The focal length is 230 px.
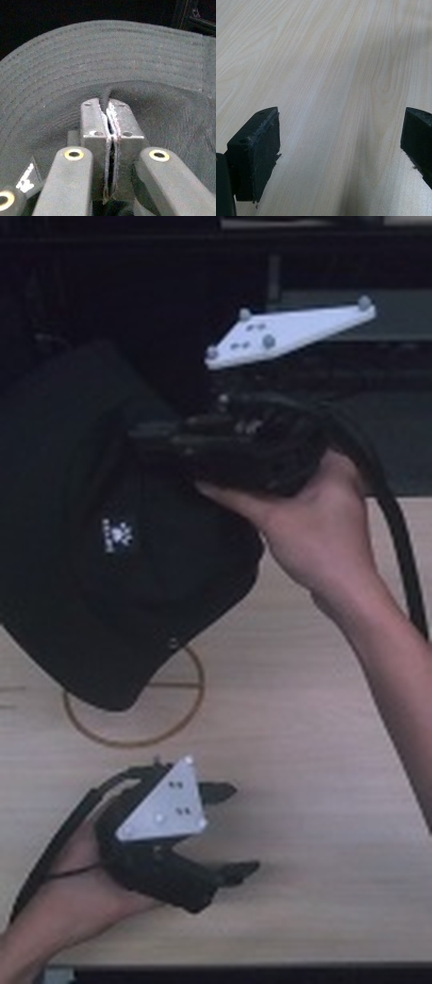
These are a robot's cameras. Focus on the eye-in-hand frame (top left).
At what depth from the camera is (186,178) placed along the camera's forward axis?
0.064 m

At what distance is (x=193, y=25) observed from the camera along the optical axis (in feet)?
4.193

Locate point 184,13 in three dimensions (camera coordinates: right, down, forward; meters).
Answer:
(0.401, -0.504, 1.265)

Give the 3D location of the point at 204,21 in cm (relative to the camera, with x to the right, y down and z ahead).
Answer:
(49.5, -44.7, 124.5)

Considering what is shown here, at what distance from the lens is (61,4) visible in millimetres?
1020

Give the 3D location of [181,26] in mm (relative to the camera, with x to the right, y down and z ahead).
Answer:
(395, -449, 1303)

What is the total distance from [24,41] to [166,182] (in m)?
1.096

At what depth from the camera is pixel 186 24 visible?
1.300 meters

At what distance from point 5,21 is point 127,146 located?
3.403ft

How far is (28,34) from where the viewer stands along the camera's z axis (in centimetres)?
101.8

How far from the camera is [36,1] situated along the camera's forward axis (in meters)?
0.957

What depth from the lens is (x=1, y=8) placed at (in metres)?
0.896

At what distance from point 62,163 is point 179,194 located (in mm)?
32

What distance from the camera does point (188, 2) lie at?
4.048ft

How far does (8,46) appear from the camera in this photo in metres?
0.997
